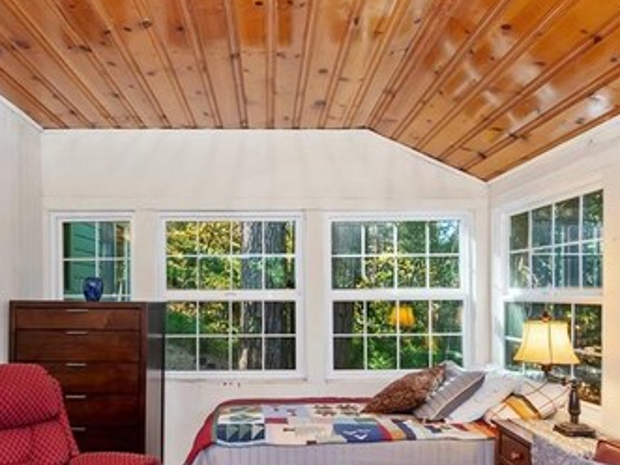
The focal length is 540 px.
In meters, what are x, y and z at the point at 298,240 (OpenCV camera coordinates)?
(-0.09, 0.08, 3.94)

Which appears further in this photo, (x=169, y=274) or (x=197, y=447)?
(x=169, y=274)

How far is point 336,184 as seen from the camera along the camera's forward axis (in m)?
3.93

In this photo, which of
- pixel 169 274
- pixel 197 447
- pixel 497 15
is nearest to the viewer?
pixel 497 15

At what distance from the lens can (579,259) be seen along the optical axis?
9.68 feet

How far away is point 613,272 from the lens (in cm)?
258

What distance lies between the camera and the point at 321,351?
12.5ft

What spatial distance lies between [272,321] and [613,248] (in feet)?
7.24

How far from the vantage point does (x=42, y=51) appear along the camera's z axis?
256 centimetres

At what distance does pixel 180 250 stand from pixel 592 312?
8.62ft

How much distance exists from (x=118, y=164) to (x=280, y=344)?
1.72 metres

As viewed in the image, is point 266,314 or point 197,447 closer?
point 197,447

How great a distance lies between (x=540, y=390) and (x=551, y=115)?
1.41 meters

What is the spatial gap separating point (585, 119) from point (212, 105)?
79.5 inches

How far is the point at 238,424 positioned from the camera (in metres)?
2.85

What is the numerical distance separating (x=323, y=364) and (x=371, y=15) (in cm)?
237

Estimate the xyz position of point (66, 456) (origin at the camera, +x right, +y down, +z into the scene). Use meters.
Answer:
(-1.07, 0.99, 2.23)

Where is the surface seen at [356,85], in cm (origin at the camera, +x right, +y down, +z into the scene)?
(24, -78, 309)

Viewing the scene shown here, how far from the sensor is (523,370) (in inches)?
136

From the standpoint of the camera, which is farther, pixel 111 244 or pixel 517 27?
pixel 111 244

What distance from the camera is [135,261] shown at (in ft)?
12.4

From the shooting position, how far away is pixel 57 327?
3.02 m

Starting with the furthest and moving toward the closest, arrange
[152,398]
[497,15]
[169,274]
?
[169,274]
[152,398]
[497,15]
